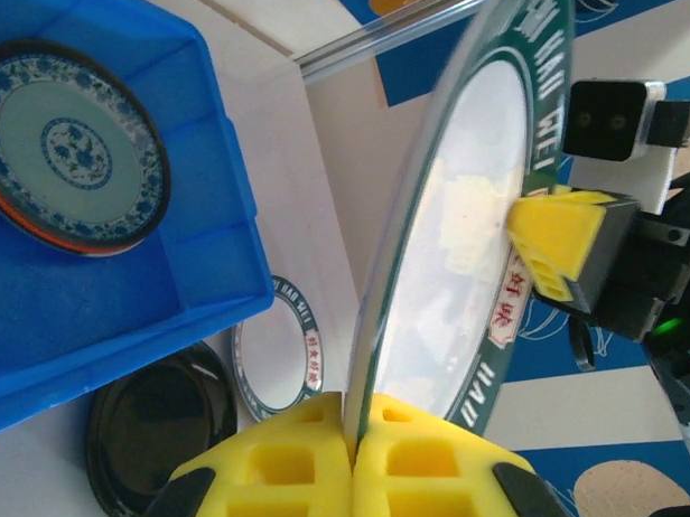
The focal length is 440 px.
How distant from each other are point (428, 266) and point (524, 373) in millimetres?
690

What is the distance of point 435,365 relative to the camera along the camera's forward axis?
0.179 metres

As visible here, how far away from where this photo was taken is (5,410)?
0.588 ft

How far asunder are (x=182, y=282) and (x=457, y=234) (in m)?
0.299

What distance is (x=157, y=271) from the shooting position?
38.4cm

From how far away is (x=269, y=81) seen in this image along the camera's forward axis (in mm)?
669

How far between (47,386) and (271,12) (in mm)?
614

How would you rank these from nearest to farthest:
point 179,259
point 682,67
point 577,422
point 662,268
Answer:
point 662,268, point 179,259, point 682,67, point 577,422

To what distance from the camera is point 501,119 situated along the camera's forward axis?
0.501 ft

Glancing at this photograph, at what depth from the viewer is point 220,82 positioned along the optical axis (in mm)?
546

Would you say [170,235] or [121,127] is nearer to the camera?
[121,127]

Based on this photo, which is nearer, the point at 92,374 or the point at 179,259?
the point at 92,374

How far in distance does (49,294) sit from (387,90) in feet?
2.154

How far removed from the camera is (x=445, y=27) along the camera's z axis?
747 millimetres

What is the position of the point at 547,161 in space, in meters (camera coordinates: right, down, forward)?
(0.089, -0.043, 0.192)

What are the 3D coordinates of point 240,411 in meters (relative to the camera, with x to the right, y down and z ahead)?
(-0.105, 0.154, 0.443)

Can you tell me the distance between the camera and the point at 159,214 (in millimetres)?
362
